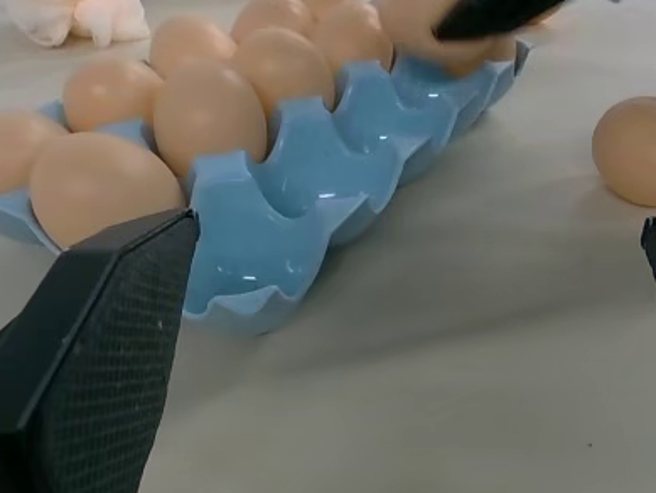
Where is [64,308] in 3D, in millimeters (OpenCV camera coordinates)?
(-27, 6, 70)

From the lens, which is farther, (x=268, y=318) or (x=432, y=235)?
(x=432, y=235)

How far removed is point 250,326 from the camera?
0.177 metres

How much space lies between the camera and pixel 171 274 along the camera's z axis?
9.4cm

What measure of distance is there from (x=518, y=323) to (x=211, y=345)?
3.57 inches

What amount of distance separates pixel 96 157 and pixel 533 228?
0.150 m

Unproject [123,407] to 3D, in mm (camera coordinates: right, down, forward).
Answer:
(-23, 18, 77)

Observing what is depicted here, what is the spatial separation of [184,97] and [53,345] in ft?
0.570

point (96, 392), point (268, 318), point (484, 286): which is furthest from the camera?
point (484, 286)

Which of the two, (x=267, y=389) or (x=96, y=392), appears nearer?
(x=96, y=392)

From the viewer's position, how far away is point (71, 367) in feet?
0.215

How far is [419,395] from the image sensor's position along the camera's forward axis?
17.7 cm

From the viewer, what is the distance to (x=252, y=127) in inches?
8.95

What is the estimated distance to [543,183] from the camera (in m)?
0.265

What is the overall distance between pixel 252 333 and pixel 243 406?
2.2 centimetres

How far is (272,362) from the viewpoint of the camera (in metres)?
0.191

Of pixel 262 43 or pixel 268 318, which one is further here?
pixel 262 43

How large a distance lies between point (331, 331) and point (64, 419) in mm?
138

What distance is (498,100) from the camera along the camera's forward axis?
0.328 metres

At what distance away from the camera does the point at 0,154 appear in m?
0.213

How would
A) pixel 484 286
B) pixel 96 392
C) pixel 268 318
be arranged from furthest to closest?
pixel 484 286 → pixel 268 318 → pixel 96 392

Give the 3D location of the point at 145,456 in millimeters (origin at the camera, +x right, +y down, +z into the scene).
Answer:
(-22, 26, 85)
